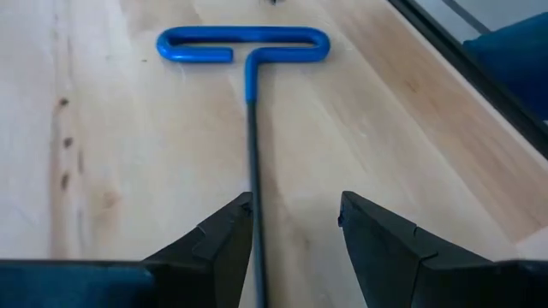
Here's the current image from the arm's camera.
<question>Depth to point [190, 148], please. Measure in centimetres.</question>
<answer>13.7 centimetres</answer>
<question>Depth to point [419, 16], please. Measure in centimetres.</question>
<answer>20.1 centimetres</answer>
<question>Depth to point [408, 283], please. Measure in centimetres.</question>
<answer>6.3 centimetres</answer>
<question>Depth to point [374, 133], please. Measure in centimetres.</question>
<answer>14.9 centimetres</answer>
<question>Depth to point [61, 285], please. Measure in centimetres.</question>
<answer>3.6 centimetres</answer>
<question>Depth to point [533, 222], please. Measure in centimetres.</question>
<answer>12.9 centimetres</answer>
